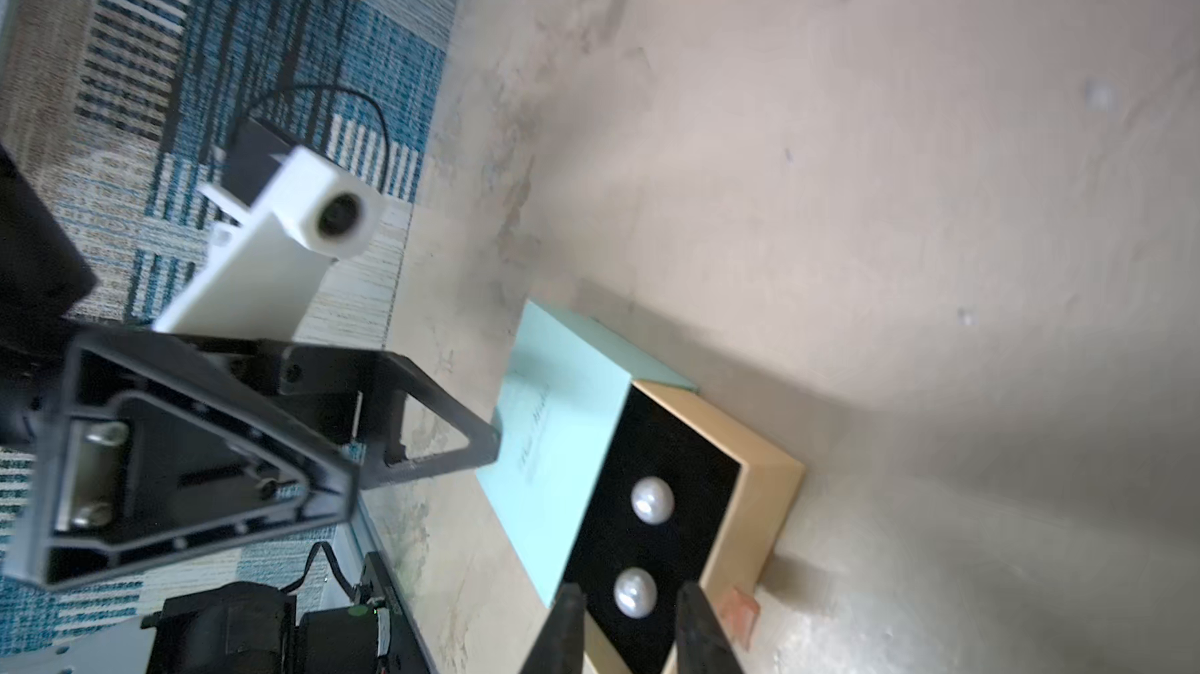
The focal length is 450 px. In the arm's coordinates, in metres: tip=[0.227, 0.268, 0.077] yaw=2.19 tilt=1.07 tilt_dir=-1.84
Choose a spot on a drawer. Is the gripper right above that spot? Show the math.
Drawer: pixel (759, 510)
Spot straight below the gripper: (798, 582)
Error right in the image: about 0.002 m
Error up in the image: about 0.020 m
Image right, in the arm's axes = (cos(yaw), sin(yaw)) = (cos(2.19), sin(2.19)) = (-0.580, 0.814)
Image up, in the arm's axes = (-sin(yaw), cos(yaw)) = (-0.814, -0.580)
Move = error right * image right + error up * image up = 0.002 * (-0.580, 0.814) + 0.020 * (-0.814, -0.580) = (-0.017, -0.010) m
Goal = tip + move = (0.227, 0.268) + (-0.017, -0.010) = (0.210, 0.258) m
Length of the move = sqrt((-0.017)^2 + (-0.010)^2) = 0.01972 m
Lined up (within 0.02 m)? 0.01972 < 0.02, so yes
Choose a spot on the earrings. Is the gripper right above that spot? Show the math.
Earrings: pixel (652, 499)
Spot straight below the gripper: (798, 582)
Error right in the image: about -0.029 m
Error up in the image: about 0.022 m
Image right, in the arm's axes = (cos(yaw), sin(yaw)) = (cos(2.19), sin(2.19)) = (-0.580, 0.814)
Image up, in the arm's axes = (-sin(yaw), cos(yaw)) = (-0.814, -0.580)
Move = error right * image right + error up * image up = -0.029 * (-0.580, 0.814) + 0.022 * (-0.814, -0.580) = (-0.001, -0.036) m
Goal = tip + move = (0.227, 0.268) + (-0.001, -0.036) = (0.226, 0.232) m
Length of the move = sqrt((-0.001)^2 + (-0.036)^2) = 0.036 m
Lined up (within 0.02 m)? 0.036 >= 0.02, so no
